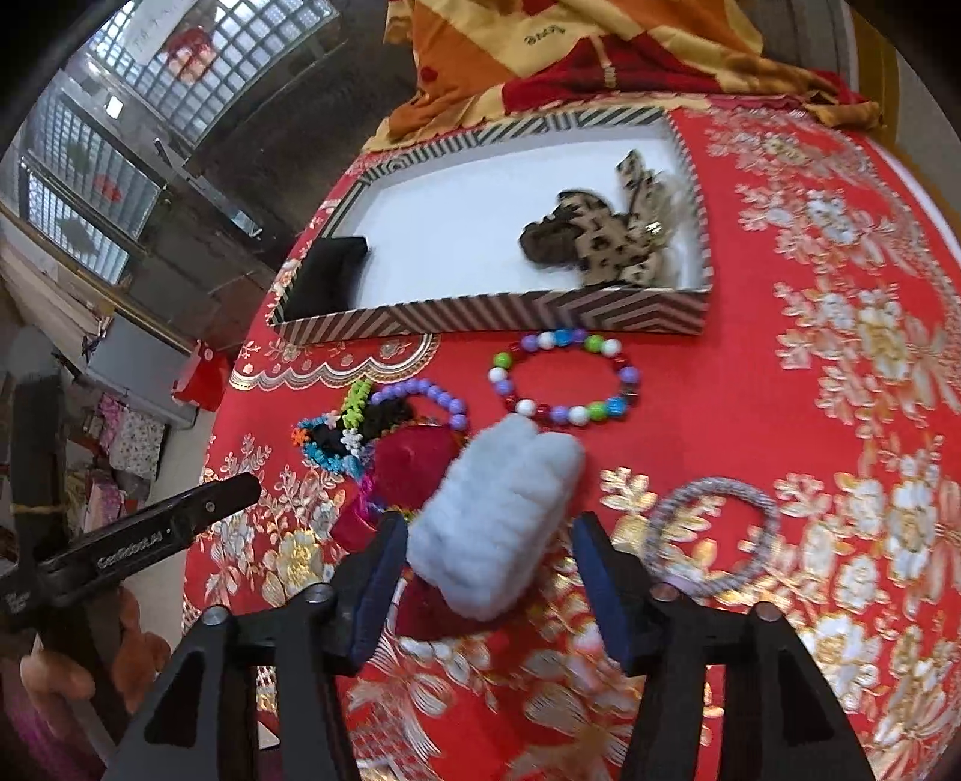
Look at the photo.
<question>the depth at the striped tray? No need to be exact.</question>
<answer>About 0.16 metres from the camera.</answer>
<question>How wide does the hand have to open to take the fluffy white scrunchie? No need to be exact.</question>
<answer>Somewhere near 0.05 metres.</answer>
